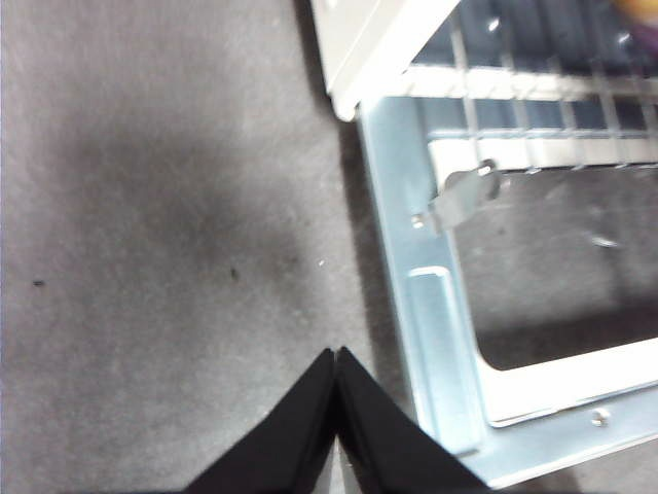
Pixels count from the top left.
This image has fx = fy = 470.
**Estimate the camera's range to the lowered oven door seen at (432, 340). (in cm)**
~18.6 centimetres.

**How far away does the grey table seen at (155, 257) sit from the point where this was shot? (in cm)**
~20.1 centimetres.

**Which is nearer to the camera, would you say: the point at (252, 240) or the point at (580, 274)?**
The point at (252, 240).

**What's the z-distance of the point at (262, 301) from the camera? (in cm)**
~21.1 centimetres.

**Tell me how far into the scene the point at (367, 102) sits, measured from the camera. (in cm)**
~20.8 centimetres.

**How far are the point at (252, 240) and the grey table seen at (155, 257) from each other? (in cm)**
~4.2 centimetres.

